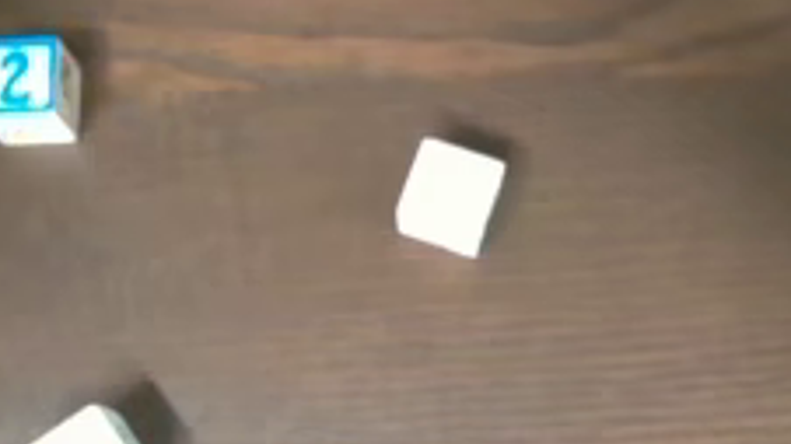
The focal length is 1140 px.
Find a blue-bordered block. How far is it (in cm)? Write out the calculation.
Location: (26, 103)
Edges: (24, 36), (24, 145)
Apparent span = 145 - 36 = 109 px
Real span ≈ 3.9 cm
Distance from the camera = focal length × real span / apparent span = 1140 × 3.9 / 109 = 40.8 cm
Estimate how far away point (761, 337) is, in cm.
42.2
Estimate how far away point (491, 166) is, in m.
0.401
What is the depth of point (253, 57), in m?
0.440
